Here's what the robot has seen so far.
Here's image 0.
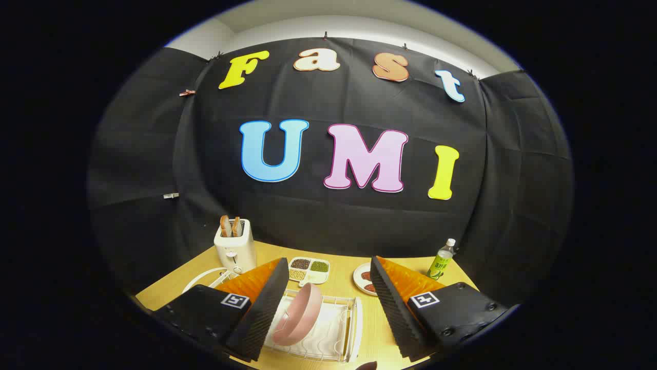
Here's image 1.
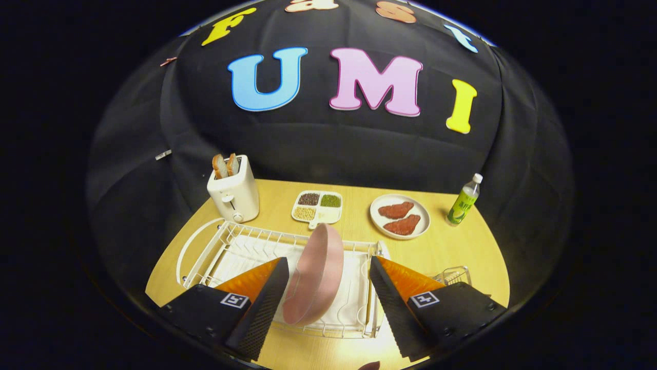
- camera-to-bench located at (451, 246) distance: 0.393 meters
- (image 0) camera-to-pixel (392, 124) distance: 0.662 meters
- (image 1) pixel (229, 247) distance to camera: 0.370 meters
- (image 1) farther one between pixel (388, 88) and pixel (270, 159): pixel (270, 159)
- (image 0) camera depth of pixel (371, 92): 0.631 meters
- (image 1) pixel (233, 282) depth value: 0.085 meters
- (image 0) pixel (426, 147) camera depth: 0.681 meters
